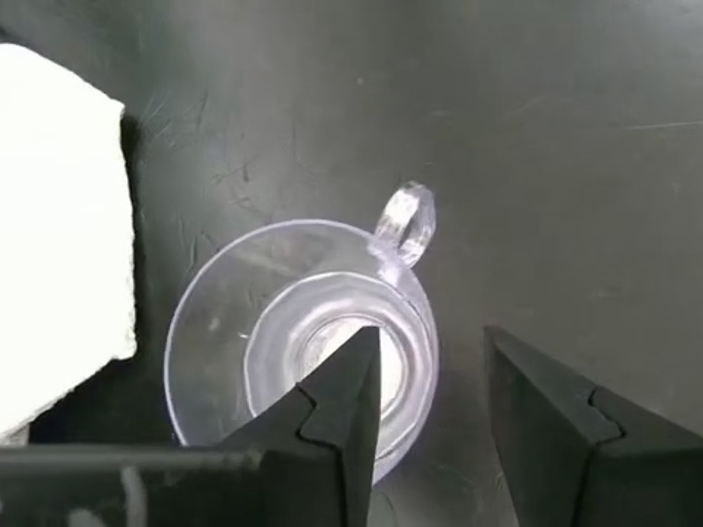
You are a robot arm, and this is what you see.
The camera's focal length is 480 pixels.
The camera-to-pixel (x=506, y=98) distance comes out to 21.4 centimetres.
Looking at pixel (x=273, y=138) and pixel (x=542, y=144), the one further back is pixel (x=273, y=138).
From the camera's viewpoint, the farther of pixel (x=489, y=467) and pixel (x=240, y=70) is pixel (x=240, y=70).
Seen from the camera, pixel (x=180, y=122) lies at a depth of 24.9 centimetres.
